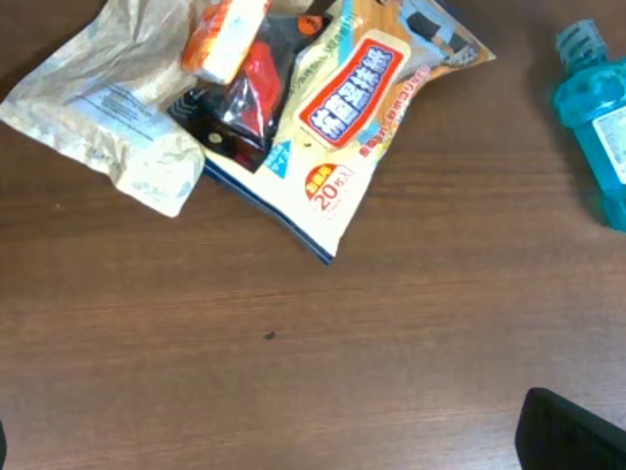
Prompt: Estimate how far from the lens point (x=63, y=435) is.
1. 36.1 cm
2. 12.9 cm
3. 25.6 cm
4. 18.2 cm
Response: 1.

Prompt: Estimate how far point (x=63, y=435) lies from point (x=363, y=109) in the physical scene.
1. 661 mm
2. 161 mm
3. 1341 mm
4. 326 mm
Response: 4.

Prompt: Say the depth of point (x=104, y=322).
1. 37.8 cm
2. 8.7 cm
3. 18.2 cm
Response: 1.

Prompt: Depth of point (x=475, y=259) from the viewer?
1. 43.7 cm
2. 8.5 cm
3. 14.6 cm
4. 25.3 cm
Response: 1.

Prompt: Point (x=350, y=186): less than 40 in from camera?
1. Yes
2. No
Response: 1.

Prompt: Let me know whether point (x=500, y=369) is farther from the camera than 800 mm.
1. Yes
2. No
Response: 2.

